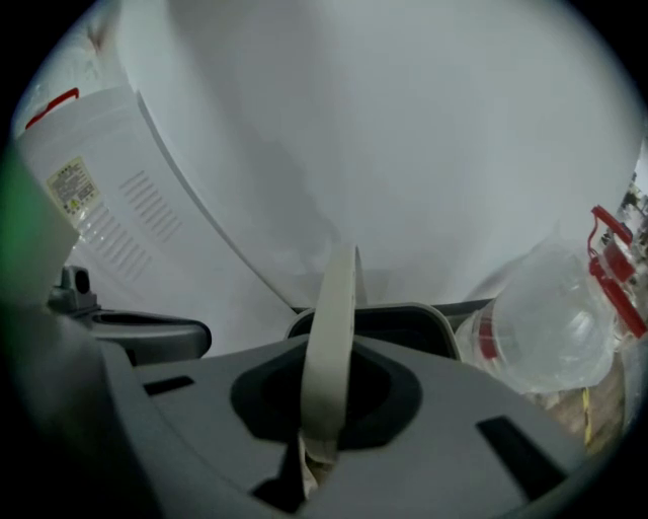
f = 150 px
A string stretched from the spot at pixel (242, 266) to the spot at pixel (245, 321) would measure 143 mm.
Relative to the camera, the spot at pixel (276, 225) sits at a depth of 269 mm.
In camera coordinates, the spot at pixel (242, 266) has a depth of 358 mm.
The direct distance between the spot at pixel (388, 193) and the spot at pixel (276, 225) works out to 195 mm.
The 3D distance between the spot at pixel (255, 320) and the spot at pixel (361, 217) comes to 375 mm.
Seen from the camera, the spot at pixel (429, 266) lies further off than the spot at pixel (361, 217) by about 54 mm.
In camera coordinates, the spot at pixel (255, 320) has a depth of 380 mm.
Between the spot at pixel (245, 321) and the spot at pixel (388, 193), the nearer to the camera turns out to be the spot at pixel (388, 193).
